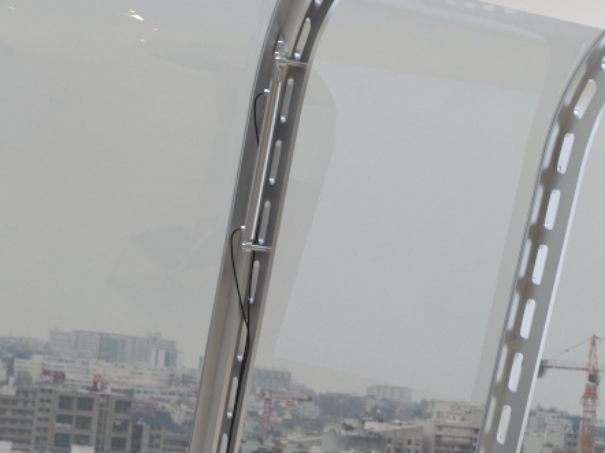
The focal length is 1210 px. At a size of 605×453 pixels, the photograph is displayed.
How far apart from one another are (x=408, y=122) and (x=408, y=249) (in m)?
0.65

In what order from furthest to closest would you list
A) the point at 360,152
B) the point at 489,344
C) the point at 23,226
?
the point at 489,344, the point at 360,152, the point at 23,226

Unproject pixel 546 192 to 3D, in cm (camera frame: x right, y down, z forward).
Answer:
(129, -18, 643)

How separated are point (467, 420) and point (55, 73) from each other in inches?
112

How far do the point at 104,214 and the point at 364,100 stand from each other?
1.40m

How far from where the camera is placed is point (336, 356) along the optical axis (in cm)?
626

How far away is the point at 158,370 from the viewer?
5993 millimetres

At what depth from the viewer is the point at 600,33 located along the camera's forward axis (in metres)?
6.04

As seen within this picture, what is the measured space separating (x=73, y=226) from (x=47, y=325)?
491mm

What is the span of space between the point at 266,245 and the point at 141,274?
63 centimetres

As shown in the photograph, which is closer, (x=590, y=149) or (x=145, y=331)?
(x=145, y=331)

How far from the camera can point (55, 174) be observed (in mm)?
5696

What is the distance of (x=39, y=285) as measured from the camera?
576 cm

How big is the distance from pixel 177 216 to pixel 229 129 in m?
0.49

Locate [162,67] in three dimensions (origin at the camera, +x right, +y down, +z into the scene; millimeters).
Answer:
(-655, -738, 5756)

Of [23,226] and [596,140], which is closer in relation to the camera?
[23,226]

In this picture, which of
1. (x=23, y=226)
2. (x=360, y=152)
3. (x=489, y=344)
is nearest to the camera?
(x=23, y=226)

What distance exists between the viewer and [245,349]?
5.84 metres

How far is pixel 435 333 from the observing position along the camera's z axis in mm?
6409

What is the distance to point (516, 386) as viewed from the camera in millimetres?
6609

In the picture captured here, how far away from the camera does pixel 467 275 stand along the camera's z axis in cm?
641

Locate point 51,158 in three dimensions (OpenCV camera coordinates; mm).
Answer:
(-1164, -314, 5683)
